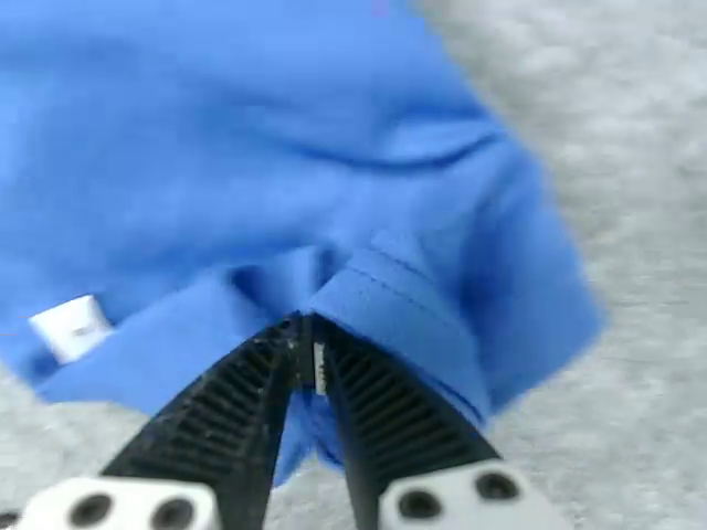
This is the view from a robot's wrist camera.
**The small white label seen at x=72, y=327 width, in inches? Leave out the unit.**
0.8

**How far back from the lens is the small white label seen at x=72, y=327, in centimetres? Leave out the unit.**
15.0

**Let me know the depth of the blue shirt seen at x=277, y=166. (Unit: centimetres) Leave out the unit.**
13.7

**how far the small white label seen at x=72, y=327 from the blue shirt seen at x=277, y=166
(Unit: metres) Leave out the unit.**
0.079

